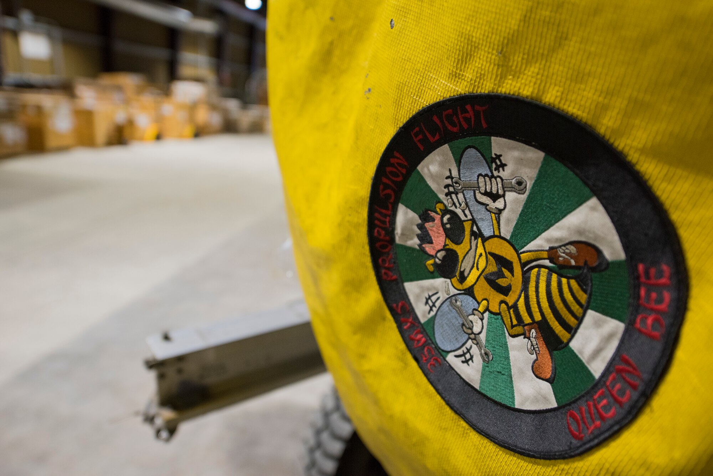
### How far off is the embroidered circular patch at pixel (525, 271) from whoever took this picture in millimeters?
180 millimeters

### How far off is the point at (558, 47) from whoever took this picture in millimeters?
156 millimeters

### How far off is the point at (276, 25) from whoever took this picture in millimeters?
255 millimeters

